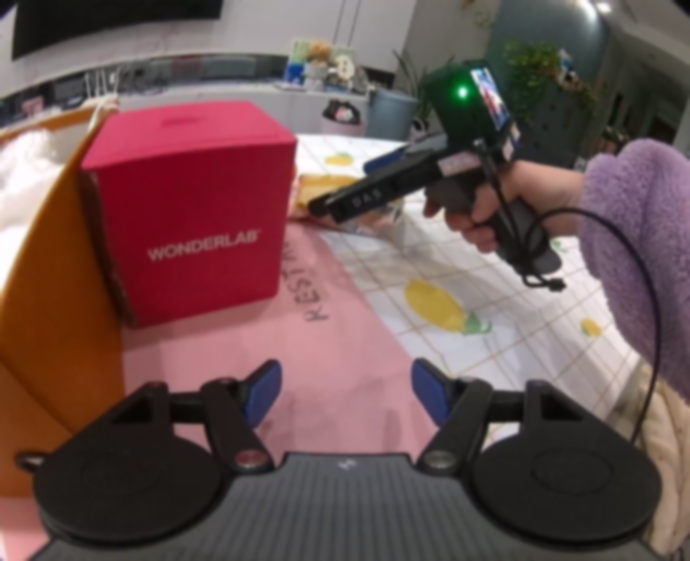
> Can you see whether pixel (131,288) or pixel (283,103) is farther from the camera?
Pixel (283,103)
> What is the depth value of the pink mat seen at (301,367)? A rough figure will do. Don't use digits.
Nineteen centimetres
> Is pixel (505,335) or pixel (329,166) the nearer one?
Pixel (505,335)
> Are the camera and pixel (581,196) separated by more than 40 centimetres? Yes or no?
No
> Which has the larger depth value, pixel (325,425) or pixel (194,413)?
Pixel (325,425)
